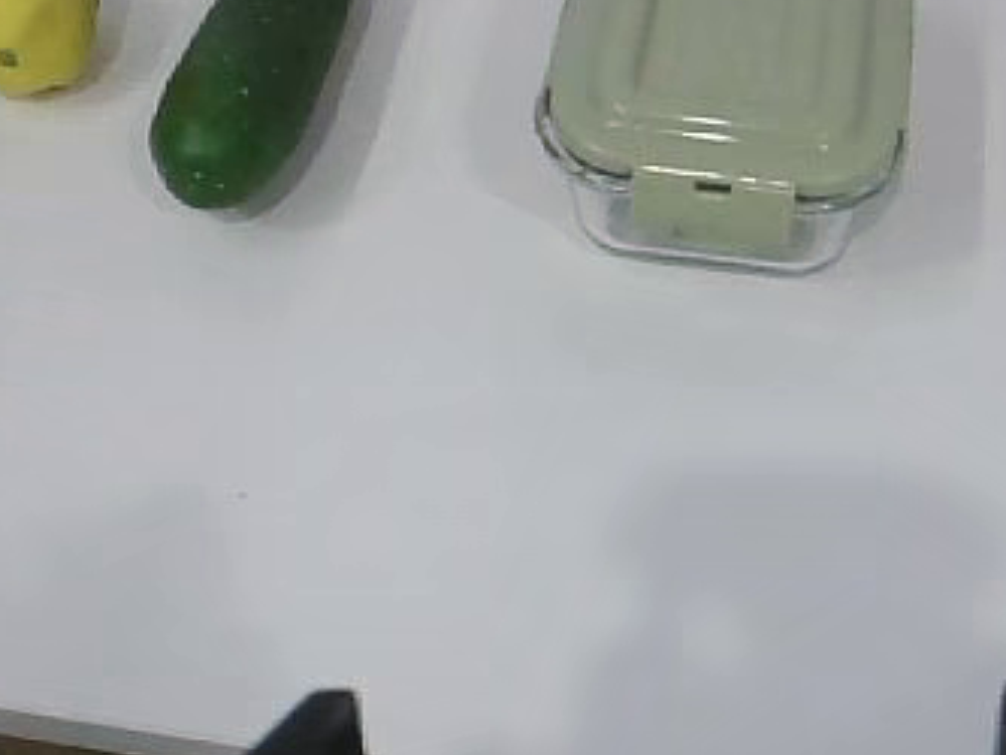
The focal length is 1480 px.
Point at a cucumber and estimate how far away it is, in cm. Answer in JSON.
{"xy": [243, 92], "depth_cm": 43.1}
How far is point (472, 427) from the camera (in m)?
0.421
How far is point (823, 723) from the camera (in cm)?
37.5
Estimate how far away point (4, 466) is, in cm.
40.5
